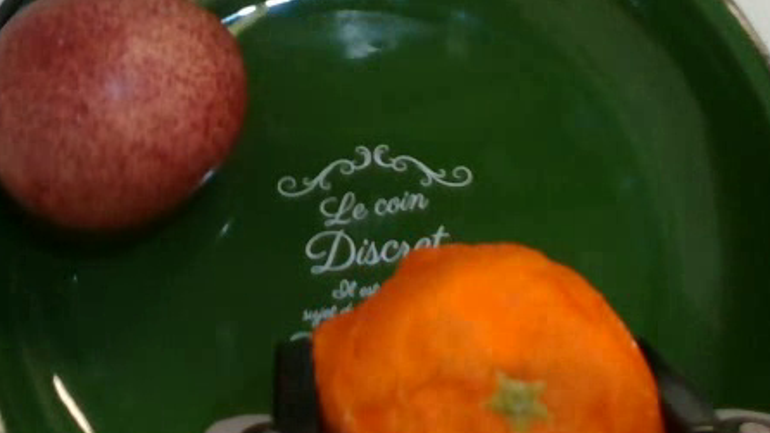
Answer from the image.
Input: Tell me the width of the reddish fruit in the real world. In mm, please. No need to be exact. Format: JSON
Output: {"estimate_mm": 64}
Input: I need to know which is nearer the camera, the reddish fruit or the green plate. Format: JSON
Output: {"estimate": "reddish fruit"}
